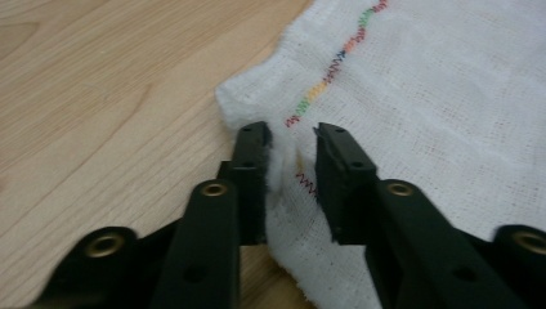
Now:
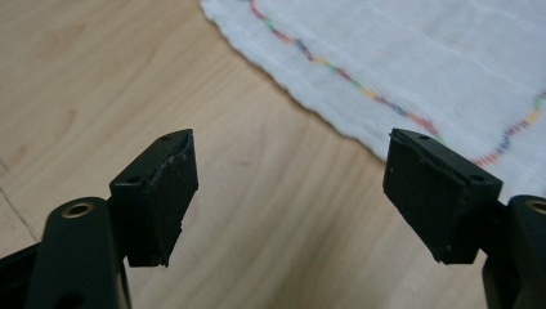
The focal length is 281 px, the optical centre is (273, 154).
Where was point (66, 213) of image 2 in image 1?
on the gripper
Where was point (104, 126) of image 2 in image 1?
[49, 224]
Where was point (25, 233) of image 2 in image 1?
out of view
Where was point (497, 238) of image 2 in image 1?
on the gripper
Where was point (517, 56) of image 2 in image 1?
out of view
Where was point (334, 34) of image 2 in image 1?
[418, 108]
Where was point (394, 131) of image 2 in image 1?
on the gripper
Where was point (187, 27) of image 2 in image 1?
[203, 58]
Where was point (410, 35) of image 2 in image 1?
[521, 128]
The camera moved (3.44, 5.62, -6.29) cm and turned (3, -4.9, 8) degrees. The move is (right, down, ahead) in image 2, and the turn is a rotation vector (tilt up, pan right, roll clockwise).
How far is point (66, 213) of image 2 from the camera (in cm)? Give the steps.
In image 1: it moves with the camera, so can't triangulate
Estimated depth ≈ 6.7 cm
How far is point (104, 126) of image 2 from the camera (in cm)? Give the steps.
In image 1: (49, 224)
Lens distortion: small
With the camera's turn undone = (49, 224) rotated by (-3, 4.9, -8) degrees = (95, 263)
Disparity in y = 263 - 126 = 137 px
Pixels from centre = 263 - 154 = 109 px
Depth = (focal length · move down - pixels from centre · move ahead) / disparity = (281 · 5.62 - 109 · (-6.29)) / 137 = (1579.22 - (-685.61)) / 137 = 2264.83 / 137 = 16.5 cm
